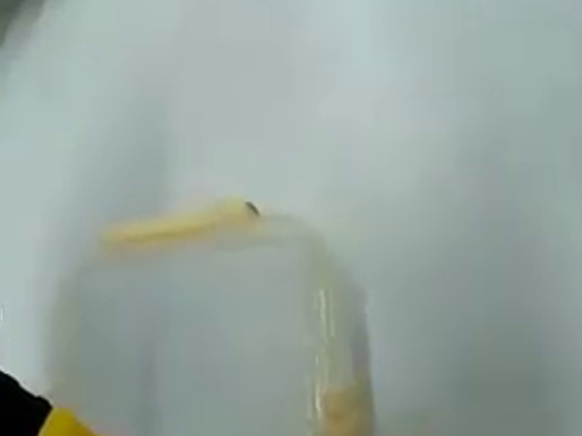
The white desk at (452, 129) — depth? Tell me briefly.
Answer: That's 21.6 centimetres.
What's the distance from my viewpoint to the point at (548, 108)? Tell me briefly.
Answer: I'd estimate 20.4 centimetres.
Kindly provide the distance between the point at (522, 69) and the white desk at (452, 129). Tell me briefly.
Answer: Close to 6.0 centimetres.
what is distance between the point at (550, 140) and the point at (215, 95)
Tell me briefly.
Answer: About 19.6 centimetres apart.
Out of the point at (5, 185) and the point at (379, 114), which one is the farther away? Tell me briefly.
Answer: The point at (5, 185) is more distant.
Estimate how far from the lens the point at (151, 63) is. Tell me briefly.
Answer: About 31.6 centimetres from the camera.
